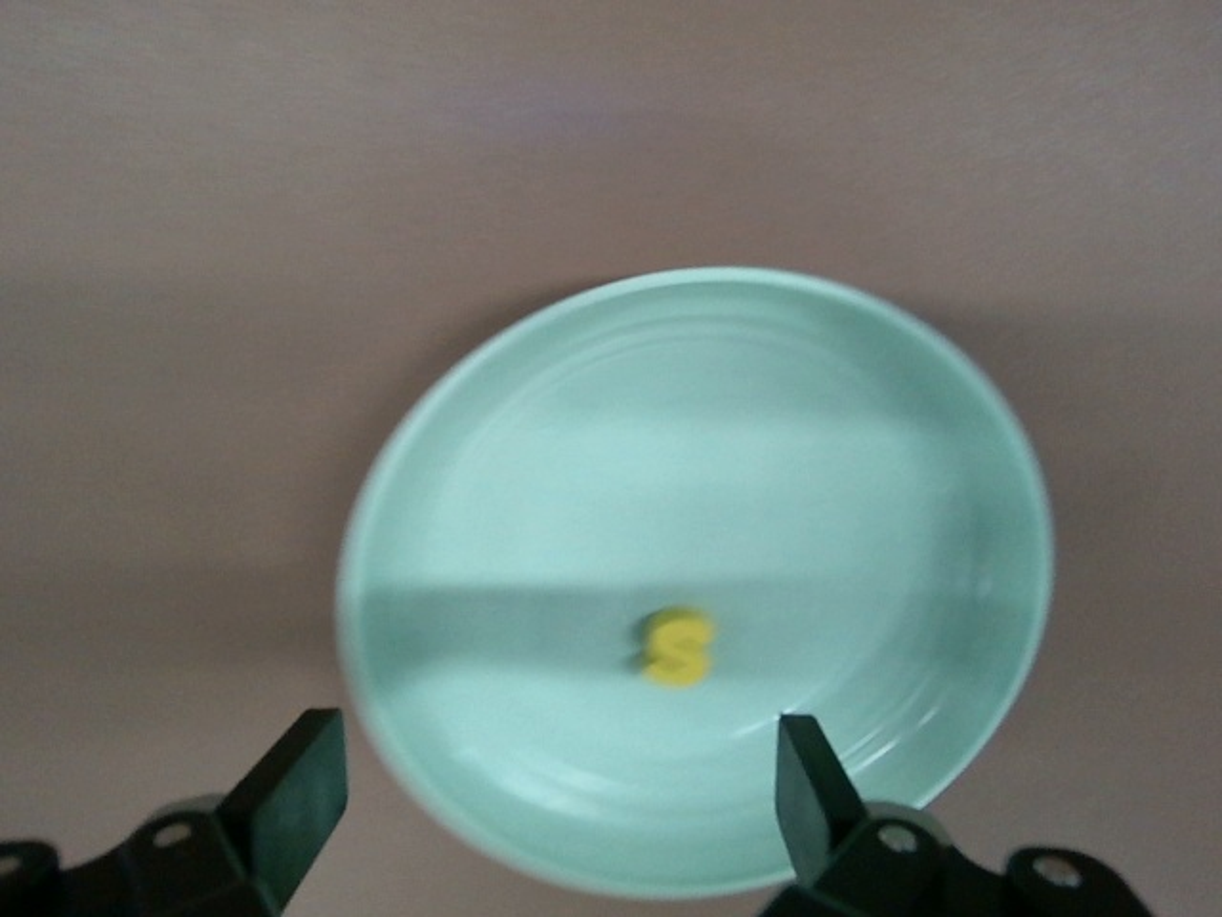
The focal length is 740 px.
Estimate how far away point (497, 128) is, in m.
0.19
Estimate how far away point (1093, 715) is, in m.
0.26
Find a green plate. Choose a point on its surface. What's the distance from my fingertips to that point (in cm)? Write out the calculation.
Where the fingertips would meet: pixel (567, 730), depth ~ 16.4 cm
Green plate: pixel (480, 384), depth ~ 18.6 cm
Forward = object depth - fingertip depth = 18.6 - 16.4 = 2.2 cm
Right of the fingertips ~ -2.3 cm
Down from the fingertips ~ -7.9 cm
Distance = sqrt(forward**2 + right**2 + down**2) = sqrt(2.2**2 + (-2.3)**2 + (-7.9)**2) = 8.5 cm
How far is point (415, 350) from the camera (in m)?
0.20
